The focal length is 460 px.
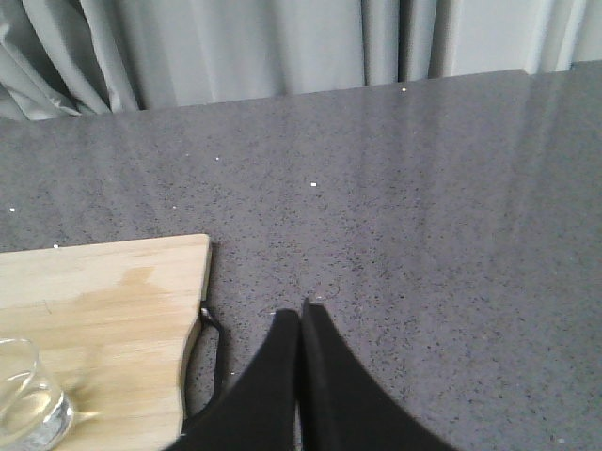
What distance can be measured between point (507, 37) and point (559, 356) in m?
0.514

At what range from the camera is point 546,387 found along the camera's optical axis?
310mm

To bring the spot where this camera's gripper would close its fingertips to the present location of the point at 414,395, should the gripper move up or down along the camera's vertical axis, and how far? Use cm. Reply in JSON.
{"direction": "down", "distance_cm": 8.9}

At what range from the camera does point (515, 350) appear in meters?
0.333

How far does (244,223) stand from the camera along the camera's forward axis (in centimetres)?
46.9

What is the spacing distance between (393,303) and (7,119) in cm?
64.7

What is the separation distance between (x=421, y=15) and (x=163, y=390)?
0.586 meters

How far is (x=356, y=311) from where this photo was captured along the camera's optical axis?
370 millimetres

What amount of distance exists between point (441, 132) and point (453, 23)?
0.193 meters

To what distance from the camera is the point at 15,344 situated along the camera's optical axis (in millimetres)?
277

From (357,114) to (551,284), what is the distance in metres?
0.348

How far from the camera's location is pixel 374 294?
1.256ft

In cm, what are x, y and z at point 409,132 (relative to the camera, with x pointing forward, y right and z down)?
(58.5, 13.4, -10.5)

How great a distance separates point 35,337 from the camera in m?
0.354

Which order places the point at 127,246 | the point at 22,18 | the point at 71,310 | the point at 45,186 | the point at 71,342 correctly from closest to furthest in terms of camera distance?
1. the point at 71,342
2. the point at 71,310
3. the point at 127,246
4. the point at 45,186
5. the point at 22,18

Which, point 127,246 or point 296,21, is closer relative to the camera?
point 127,246

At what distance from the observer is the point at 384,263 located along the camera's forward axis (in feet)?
1.345

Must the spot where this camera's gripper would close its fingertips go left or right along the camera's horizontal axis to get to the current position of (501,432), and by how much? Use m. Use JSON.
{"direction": "right", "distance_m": 0.122}

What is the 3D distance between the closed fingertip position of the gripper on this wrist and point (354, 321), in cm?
25.4

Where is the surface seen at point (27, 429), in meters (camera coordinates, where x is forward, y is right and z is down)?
(0.268, -0.160, 0.124)

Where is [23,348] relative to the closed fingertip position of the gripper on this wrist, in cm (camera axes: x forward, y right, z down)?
(16.1, -16.8, 4.8)

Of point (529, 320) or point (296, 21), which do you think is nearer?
point (529, 320)

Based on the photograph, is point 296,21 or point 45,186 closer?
point 45,186

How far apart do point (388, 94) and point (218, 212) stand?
33.6 centimetres

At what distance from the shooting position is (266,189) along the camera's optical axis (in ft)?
1.685

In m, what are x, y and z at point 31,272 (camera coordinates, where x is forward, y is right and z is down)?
(0.411, -0.241, 0.050)

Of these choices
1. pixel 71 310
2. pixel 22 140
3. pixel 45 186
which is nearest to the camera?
pixel 71 310
